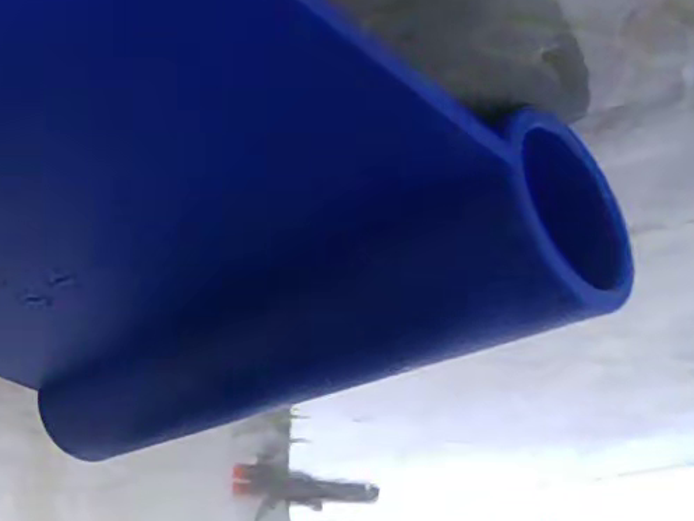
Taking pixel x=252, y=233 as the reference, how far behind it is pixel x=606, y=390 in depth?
Around 11.6 centimeters, I think.
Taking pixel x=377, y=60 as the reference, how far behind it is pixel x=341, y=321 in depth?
Around 2.6 centimeters, I think.
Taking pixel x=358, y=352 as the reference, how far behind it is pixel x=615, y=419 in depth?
Around 14.0 centimeters, I think.
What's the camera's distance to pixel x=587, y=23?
I'd say 9.7 centimeters.
